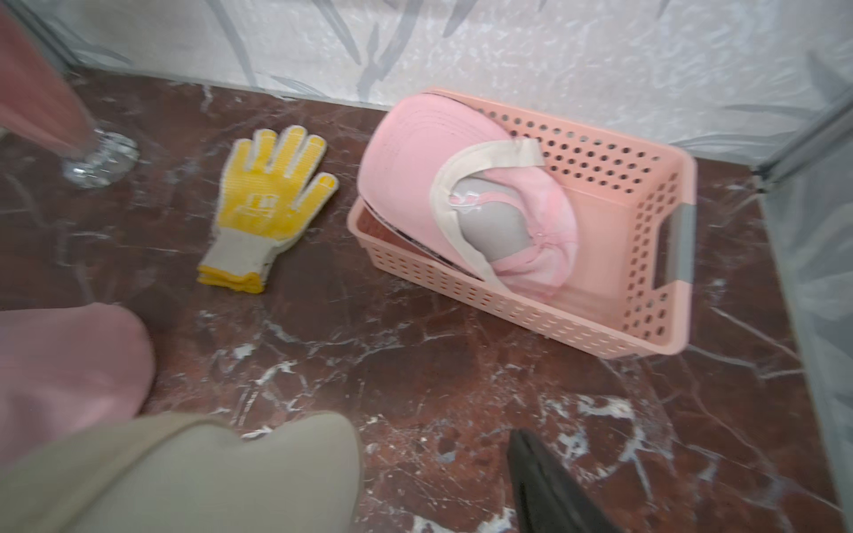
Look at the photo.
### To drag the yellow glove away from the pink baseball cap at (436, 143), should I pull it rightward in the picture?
no

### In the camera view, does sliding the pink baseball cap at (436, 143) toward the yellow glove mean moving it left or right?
left

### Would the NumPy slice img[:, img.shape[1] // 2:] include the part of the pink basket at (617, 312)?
yes

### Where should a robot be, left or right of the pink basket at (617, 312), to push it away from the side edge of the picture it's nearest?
right

